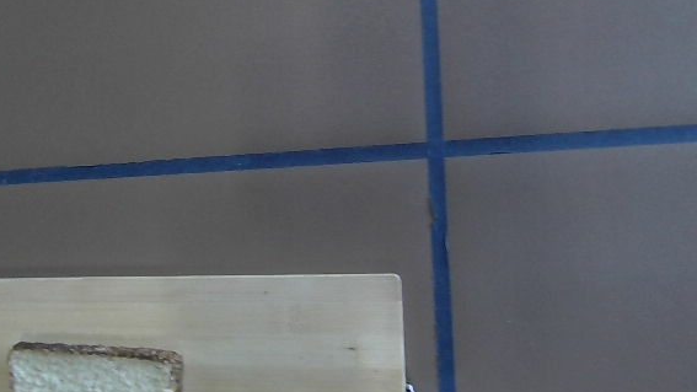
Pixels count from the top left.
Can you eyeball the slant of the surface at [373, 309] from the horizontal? Roughly 2°
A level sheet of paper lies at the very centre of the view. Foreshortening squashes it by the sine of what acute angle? Roughly 82°
